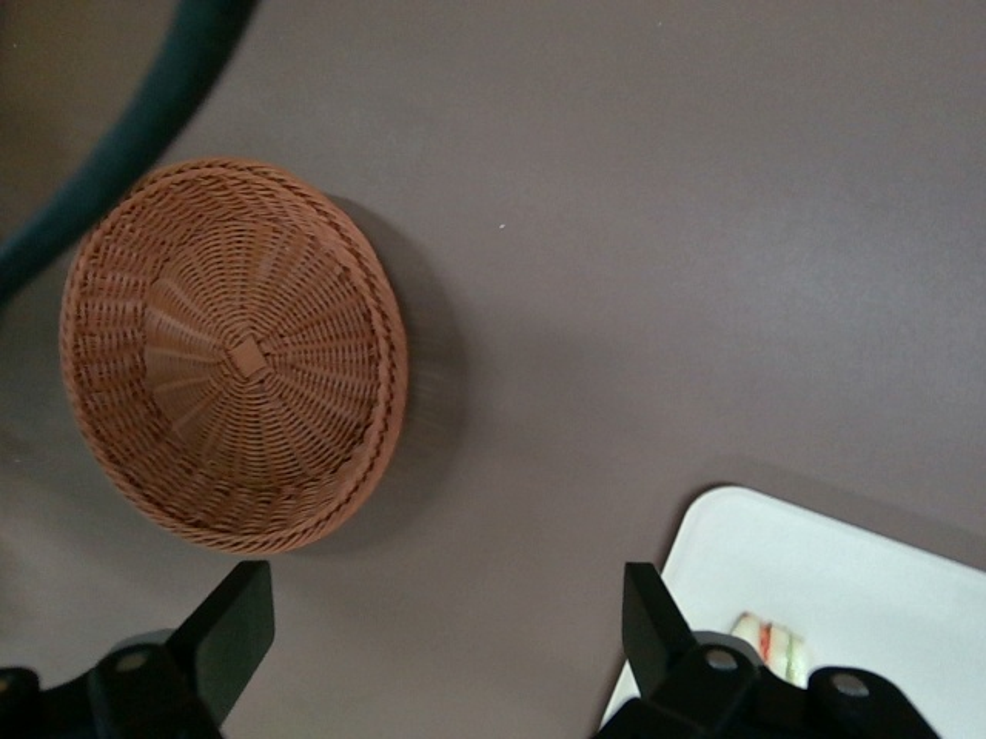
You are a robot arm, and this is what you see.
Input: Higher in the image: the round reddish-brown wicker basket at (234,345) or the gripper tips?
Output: The round reddish-brown wicker basket at (234,345).
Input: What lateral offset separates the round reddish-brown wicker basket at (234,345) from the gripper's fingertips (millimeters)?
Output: 196 mm to the left.
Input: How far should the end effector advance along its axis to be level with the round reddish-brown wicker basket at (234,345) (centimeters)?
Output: Around 32.3 cm.
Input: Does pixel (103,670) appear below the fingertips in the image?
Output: Yes.
